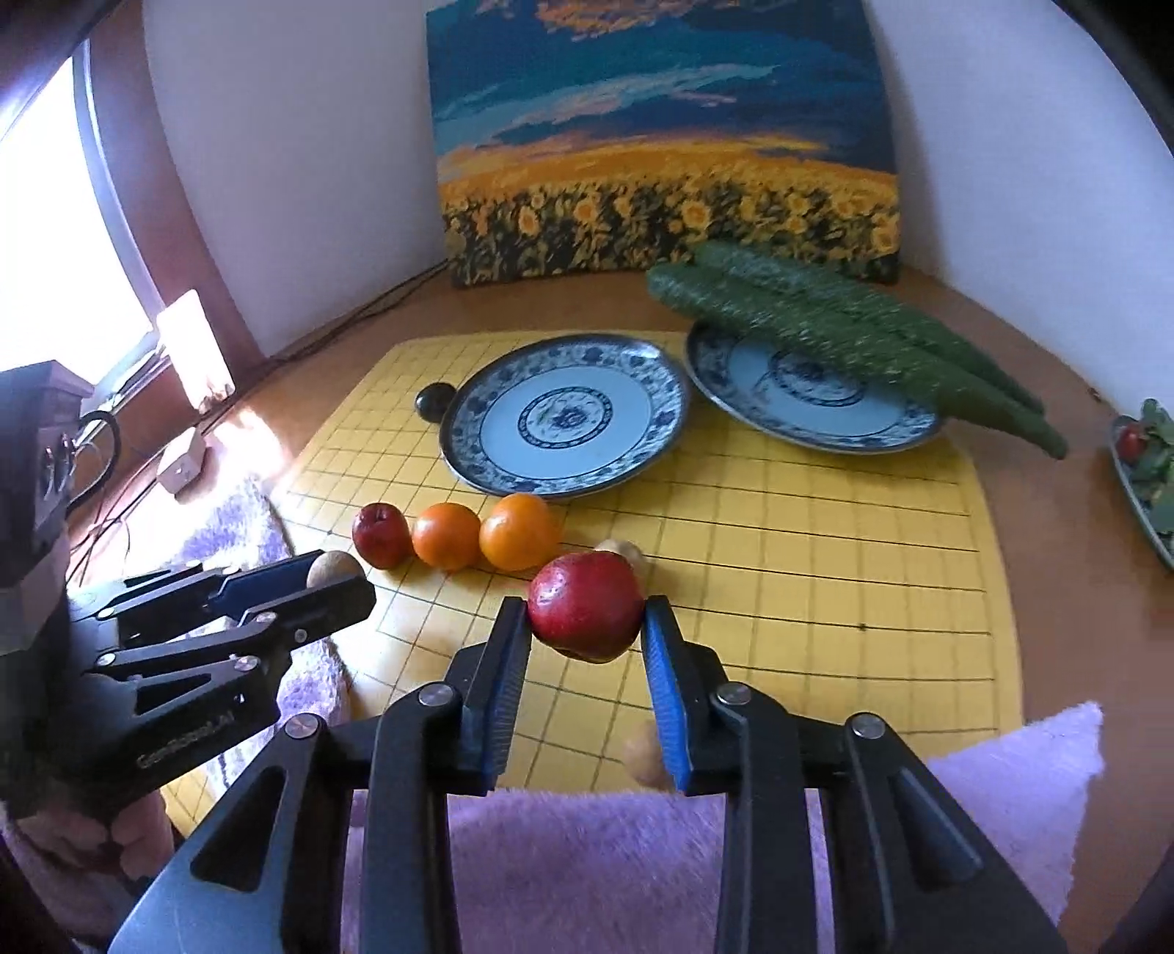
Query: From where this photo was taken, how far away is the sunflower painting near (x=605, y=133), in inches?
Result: 13.5 in
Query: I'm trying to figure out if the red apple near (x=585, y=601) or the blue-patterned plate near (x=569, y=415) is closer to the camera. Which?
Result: the red apple
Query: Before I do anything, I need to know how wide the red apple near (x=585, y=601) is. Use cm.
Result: 2.9 cm
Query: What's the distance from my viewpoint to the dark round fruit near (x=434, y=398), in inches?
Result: 10.7 in
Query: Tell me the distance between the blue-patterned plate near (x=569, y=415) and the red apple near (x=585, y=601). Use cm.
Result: 17.3 cm
